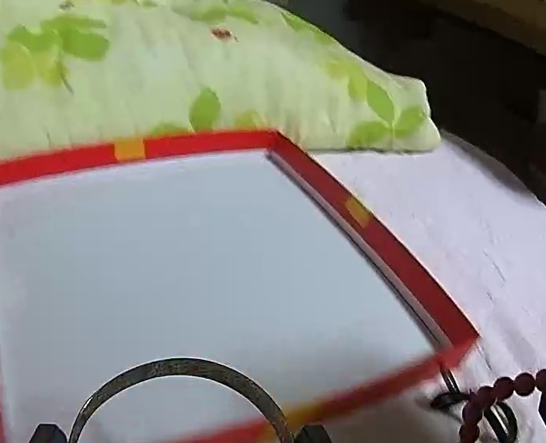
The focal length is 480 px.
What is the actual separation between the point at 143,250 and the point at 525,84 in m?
0.892

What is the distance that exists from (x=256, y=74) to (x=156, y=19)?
0.376 feet

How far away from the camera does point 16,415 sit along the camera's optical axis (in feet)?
0.614

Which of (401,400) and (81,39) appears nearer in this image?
(401,400)

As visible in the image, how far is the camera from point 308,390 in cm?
24.0

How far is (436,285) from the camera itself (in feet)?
0.972

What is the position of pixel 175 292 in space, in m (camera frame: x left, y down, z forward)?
(0.058, 0.042, 0.278)

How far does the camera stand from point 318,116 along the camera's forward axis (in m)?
0.474

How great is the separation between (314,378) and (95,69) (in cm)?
29.9

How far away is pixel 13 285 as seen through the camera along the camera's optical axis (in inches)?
10.12

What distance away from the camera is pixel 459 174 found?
0.561 meters

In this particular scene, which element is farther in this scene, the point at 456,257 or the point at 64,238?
the point at 456,257

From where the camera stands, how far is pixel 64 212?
1.058 feet

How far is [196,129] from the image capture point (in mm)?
412

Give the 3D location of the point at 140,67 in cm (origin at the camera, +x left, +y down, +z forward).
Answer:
(10.7, -13.6, 38.7)

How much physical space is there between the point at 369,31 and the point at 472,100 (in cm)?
30.2

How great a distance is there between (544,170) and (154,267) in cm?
82.5

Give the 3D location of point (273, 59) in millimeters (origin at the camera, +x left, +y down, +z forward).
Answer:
(-6, -157, 445)

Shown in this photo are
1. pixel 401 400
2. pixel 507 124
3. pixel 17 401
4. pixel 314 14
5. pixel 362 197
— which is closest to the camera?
pixel 17 401

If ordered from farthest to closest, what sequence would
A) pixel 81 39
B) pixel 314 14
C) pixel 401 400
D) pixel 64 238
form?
pixel 314 14, pixel 81 39, pixel 64 238, pixel 401 400

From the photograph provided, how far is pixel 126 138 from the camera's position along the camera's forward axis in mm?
380

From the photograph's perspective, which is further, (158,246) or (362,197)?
(362,197)

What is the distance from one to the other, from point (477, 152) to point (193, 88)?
0.451m
